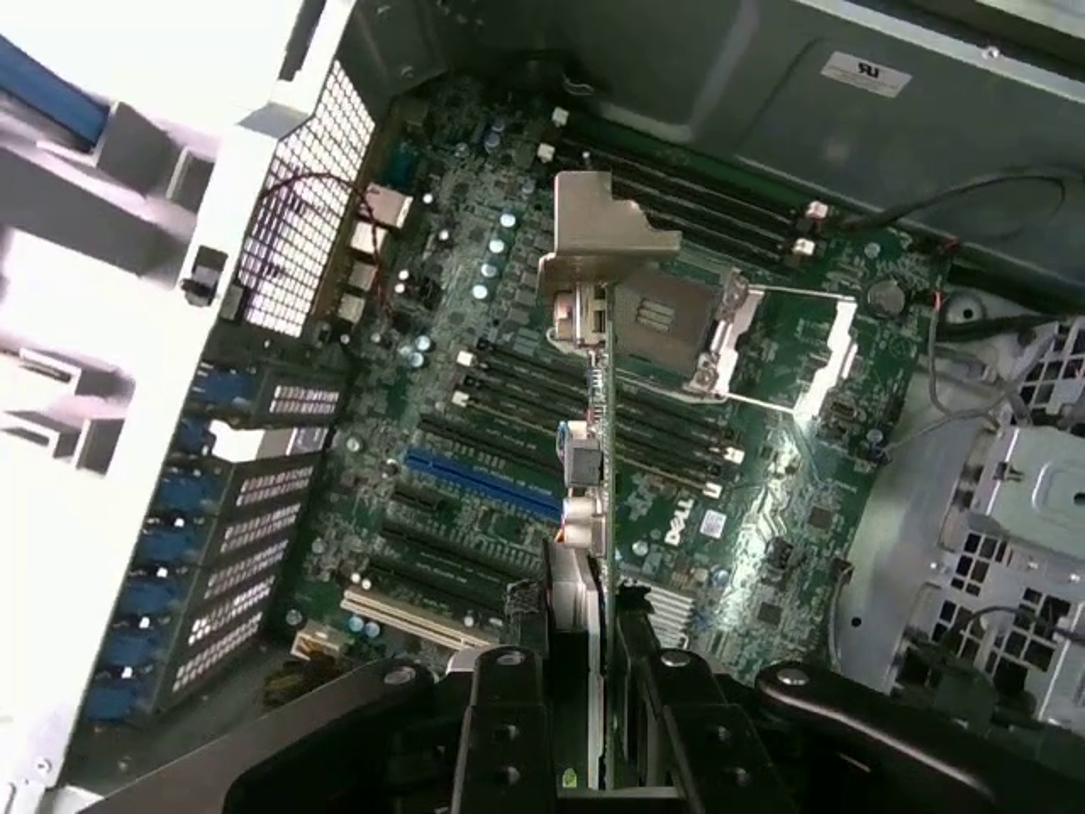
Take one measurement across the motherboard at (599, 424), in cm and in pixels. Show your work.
Actual span: about 29.1 cm
Opposite edges: (351, 358), (867, 496)
Span in pixels = sqrt((867 - 351)^2 + (496 - 358)^2) = 534 px
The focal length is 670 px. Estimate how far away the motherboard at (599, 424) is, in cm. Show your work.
Distance = focal length * actual span / span in pixels = 670 * 29.1 / 534 = 36.5 cm
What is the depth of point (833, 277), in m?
0.361
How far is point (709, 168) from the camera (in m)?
0.363
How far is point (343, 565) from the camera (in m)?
0.366
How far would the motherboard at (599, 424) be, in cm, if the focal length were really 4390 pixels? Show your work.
Distance = focal length * actual span / span in pixels = 4390 * 29.1 / 534 = 239.2 cm
